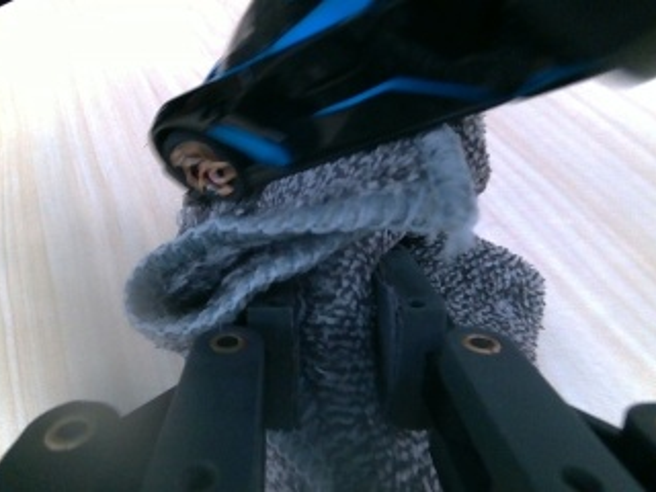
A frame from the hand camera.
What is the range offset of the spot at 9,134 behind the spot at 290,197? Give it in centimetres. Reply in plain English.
Approximately 18.4 cm.
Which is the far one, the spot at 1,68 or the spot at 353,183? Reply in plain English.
The spot at 1,68 is farther.
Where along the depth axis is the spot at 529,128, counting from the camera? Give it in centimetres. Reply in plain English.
I'd estimate 20.3 cm.
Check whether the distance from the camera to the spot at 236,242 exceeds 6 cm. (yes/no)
Yes.
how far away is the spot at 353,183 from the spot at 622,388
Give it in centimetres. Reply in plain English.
Around 11.9 cm, point to point.
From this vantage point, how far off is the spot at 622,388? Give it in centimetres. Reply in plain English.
The camera is 14.6 cm from the spot at 622,388.
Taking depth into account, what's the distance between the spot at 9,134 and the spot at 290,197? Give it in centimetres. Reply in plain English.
Close to 27.8 cm.
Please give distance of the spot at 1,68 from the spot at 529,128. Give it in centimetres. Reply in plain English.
Estimated: 36.3 cm.
